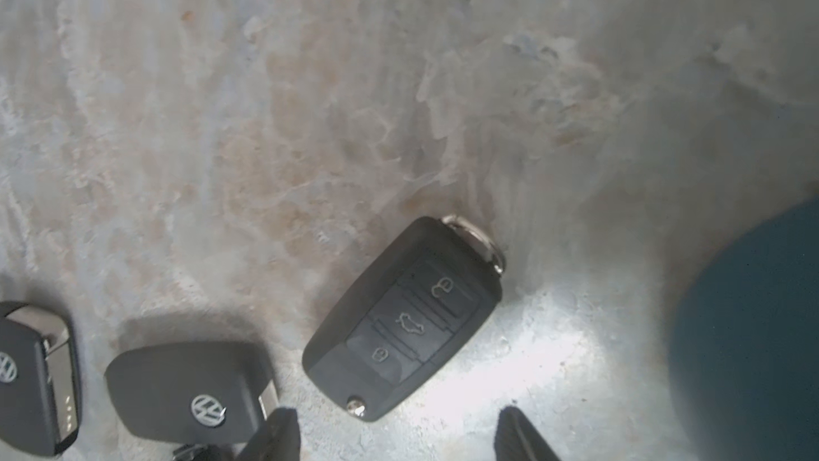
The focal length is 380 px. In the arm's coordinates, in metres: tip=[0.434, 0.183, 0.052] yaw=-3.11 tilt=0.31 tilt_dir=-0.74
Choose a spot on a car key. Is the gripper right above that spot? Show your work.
Car key: pixel (423, 298)
Spot straight below the gripper: (411, 371)
Error right in the picture: about 0.003 m
Error up in the picture: about 0.024 m
Picture right, in the arm's axes = (cos(yaw), sin(yaw)) = (cos(-3.11), sin(-3.11)) = (-1.000, -0.032)
Picture up, in the arm's axes = (-sin(yaw), cos(yaw)) = (0.032, -1.000)
Move = error right * picture right + error up * picture up = 0.003 * (-1.000, -0.032) + 0.024 * (0.032, -1.000) = (-0.002, -0.024) m
New position = tip + move = (0.434, 0.183) + (-0.002, -0.024) = (0.432, 0.159) m
Distance to move = sqrt((-0.002)^2 + (-0.024)^2) = 0.024 m
Lined up (within 0.02 m)? 0.024 >= 0.02, so no
